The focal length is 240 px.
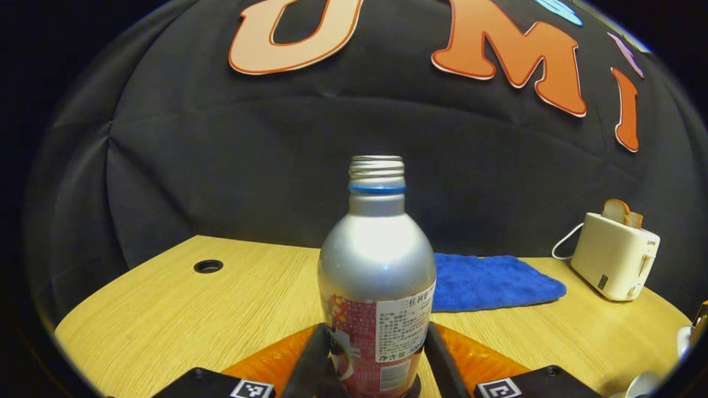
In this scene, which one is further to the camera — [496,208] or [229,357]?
[496,208]

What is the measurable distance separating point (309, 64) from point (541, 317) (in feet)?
2.015

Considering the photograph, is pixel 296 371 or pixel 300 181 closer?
pixel 296 371

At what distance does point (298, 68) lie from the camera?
0.358m

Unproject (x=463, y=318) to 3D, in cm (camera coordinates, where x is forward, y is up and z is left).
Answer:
(25.2, -17.9, -14.7)

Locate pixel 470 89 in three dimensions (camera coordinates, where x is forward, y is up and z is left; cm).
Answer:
(34.9, 23.6, -20.4)

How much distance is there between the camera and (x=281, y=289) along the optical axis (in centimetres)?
32.4

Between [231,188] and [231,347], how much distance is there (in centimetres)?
34.7

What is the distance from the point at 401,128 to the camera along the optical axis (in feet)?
1.260

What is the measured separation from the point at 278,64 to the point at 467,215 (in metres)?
0.493

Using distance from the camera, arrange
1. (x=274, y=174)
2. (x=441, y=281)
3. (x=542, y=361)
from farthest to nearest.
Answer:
1. (x=274, y=174)
2. (x=441, y=281)
3. (x=542, y=361)

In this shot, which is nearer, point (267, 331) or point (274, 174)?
point (267, 331)

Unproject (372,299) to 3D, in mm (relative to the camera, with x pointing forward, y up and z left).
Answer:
(85, -45, -7)

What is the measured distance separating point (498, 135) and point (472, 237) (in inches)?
9.59

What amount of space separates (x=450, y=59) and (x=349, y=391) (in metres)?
0.511

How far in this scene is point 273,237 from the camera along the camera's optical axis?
0.475 metres

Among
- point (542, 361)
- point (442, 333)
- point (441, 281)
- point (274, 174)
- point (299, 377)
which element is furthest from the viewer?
point (274, 174)

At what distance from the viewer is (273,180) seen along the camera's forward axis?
0.434 metres

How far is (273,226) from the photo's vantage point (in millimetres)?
467

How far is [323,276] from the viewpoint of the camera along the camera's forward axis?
98 millimetres

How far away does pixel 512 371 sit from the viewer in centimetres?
5.5

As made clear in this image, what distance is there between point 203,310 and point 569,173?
762 millimetres

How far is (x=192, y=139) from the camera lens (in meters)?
0.403
